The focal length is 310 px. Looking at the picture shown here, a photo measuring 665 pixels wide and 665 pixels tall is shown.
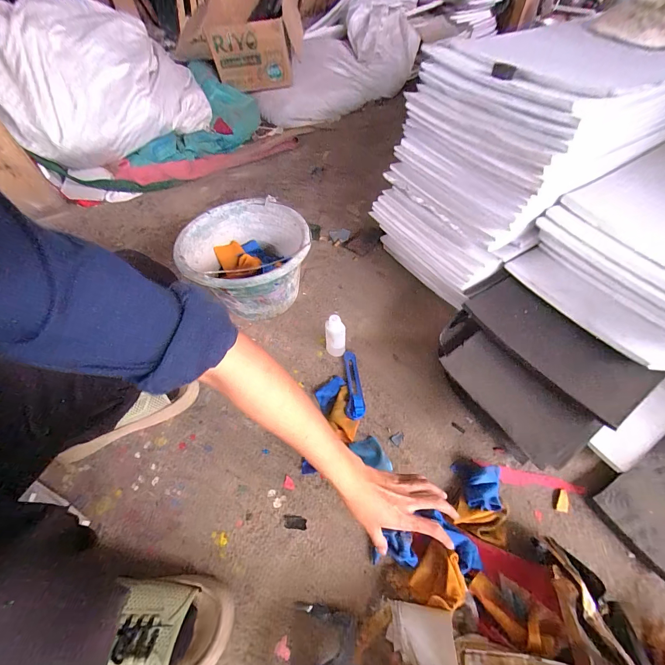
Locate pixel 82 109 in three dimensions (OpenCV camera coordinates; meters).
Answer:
(-0.685, -0.612, 0.866)

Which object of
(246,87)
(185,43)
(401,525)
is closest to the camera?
(401,525)

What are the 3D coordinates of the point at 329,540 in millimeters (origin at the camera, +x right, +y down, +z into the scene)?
(-4, 297, 438)

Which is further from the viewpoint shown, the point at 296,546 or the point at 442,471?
the point at 442,471

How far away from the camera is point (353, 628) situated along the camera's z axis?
386 mm

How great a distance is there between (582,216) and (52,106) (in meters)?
1.252

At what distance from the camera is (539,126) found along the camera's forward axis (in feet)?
1.340

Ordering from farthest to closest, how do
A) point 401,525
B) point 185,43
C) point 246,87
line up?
point 185,43 > point 246,87 > point 401,525

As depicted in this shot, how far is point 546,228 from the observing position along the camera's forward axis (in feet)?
1.616

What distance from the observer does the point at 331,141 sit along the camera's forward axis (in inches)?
43.06

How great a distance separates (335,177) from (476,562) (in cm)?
101.0

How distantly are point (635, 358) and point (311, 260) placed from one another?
2.028 feet

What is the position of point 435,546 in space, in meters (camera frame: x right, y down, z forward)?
(0.138, 0.285, 0.408)

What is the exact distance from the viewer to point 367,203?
0.911 m

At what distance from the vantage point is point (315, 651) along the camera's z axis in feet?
1.230

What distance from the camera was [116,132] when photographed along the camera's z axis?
2.945 feet

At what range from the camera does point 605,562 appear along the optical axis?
40.8 centimetres

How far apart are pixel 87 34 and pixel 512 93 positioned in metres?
1.027

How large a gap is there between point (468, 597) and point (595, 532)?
0.214 metres

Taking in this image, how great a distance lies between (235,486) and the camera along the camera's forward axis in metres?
0.488

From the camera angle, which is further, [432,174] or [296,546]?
[432,174]

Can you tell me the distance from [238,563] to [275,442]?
169mm

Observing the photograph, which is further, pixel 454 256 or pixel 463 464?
pixel 454 256
